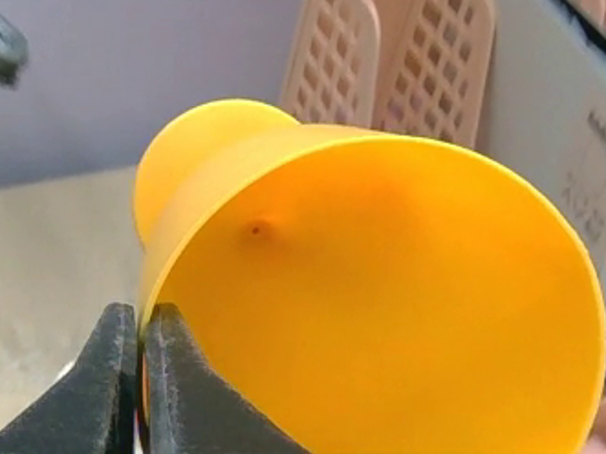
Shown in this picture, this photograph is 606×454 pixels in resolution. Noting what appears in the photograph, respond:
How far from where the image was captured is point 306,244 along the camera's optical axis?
0.187 metres

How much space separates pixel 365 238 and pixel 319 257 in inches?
0.47

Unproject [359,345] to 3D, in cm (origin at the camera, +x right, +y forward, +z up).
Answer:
(1.2, 18.4, -2.6)

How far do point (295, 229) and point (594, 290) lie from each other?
6.5 cm

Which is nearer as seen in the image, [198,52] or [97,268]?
[97,268]

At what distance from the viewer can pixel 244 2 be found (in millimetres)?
701

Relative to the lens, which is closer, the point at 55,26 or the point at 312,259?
the point at 312,259

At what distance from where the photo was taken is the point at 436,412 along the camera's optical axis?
0.569 feet

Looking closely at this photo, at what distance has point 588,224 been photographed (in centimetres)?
44.8

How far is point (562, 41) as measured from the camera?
17.33 inches

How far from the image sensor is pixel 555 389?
0.159 metres

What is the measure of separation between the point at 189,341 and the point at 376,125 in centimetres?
52.0

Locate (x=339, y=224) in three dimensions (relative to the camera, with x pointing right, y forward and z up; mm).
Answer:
(7, 183, 1)

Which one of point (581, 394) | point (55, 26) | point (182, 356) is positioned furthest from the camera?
point (55, 26)

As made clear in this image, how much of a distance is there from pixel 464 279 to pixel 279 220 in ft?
0.141

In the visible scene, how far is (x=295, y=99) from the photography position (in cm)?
57.6

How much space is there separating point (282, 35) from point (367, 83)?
0.277m

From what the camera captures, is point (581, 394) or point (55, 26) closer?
point (581, 394)

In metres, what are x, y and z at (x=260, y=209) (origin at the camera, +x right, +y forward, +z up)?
(-0.010, 0.187, 0.004)

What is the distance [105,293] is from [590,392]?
1.693 feet

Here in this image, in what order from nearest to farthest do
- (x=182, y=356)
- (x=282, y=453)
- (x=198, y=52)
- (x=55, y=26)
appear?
1. (x=282, y=453)
2. (x=182, y=356)
3. (x=55, y=26)
4. (x=198, y=52)

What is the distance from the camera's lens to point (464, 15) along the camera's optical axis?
0.524 m

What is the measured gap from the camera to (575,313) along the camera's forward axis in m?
0.155
